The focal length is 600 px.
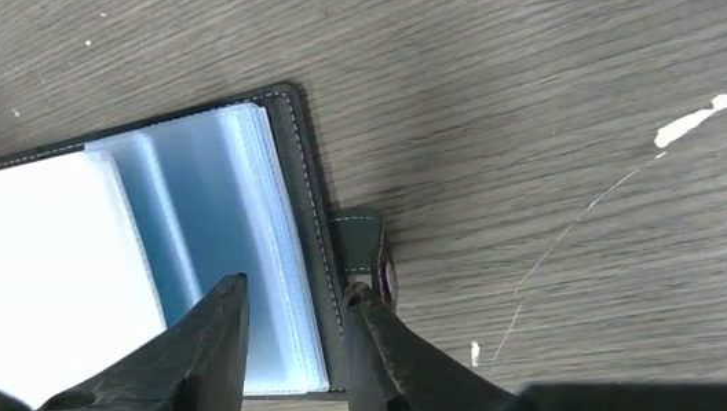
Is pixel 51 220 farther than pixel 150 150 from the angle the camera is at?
No

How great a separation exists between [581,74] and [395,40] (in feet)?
0.162

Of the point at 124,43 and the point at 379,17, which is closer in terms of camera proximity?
the point at 379,17

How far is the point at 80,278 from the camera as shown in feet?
0.549

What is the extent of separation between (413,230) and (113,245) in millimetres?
88

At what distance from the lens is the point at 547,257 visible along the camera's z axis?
0.172 metres

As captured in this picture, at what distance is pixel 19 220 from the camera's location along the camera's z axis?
0.546ft

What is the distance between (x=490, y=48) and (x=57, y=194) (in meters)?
0.127

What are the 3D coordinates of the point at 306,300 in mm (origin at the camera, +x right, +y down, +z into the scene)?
(-18, 30, 186)

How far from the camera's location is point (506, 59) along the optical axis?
0.163 meters

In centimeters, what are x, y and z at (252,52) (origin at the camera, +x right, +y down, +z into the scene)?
(-3.4, -4.7, 18.2)

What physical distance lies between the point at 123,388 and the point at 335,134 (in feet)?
0.380

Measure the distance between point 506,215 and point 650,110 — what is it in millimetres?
44

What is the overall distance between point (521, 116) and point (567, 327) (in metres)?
0.062

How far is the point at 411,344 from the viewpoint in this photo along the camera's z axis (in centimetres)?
10.1

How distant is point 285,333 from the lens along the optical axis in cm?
18.9

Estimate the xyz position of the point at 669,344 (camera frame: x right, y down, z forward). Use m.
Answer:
(0.082, 0.038, 0.168)

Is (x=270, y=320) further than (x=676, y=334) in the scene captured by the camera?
Yes

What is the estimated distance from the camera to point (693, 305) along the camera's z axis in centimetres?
16.4

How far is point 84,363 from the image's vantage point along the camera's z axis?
0.175 metres

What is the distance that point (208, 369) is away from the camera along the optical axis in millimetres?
86
